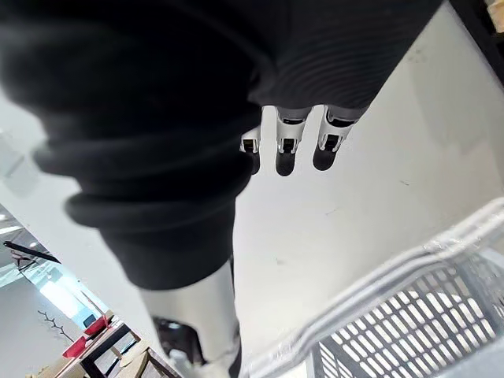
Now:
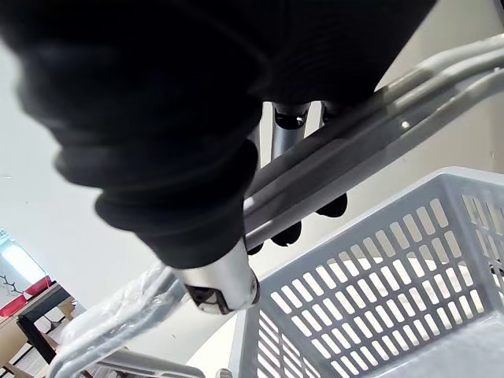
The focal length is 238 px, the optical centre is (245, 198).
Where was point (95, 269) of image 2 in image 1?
hidden
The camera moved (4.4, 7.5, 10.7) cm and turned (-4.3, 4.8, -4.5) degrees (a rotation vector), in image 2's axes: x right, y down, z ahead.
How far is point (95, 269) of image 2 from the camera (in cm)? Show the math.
Same point in image 1: hidden, so can't triangulate
Depth ≈ 62.8 cm
